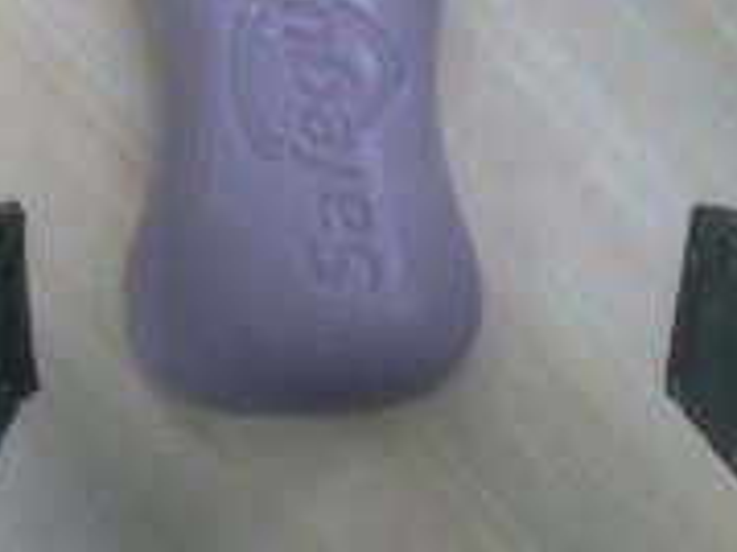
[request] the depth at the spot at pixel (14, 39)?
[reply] Approximately 14.3 centimeters.
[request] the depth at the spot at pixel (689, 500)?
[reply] Approximately 16.7 centimeters.
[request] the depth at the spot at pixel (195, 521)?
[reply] Approximately 15.5 centimeters.
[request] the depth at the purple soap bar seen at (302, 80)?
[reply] Approximately 11.3 centimeters.
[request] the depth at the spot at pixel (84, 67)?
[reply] Approximately 14.5 centimeters.
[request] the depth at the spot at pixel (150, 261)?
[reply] Approximately 12.0 centimeters.
